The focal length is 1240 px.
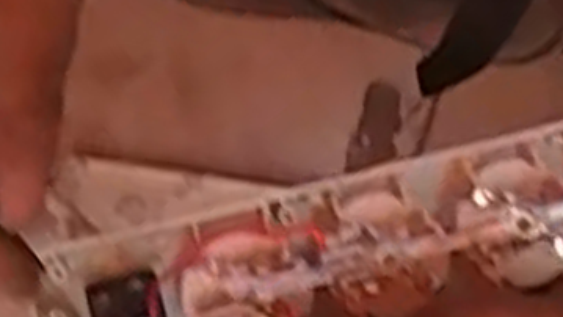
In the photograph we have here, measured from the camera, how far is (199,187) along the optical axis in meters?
0.76

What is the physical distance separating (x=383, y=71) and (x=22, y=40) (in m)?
0.51

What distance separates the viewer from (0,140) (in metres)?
0.30

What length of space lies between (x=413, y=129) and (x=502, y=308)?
17.16 inches

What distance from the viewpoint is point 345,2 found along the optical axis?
28.92 inches

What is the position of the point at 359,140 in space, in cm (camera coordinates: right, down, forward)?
(4.9, -1.1, 76.8)

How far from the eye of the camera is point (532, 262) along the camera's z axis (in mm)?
389

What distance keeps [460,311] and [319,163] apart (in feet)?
1.37

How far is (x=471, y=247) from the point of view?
1.278 feet

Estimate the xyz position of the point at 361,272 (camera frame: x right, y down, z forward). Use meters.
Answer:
(0.025, 0.036, 0.386)

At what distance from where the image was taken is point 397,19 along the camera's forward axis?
73.1cm

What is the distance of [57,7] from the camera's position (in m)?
0.30

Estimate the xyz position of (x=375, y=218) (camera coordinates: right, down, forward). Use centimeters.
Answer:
(2.9, 1.9, 38.6)

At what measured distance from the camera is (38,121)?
306mm

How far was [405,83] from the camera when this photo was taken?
0.79 metres

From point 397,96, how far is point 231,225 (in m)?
0.41
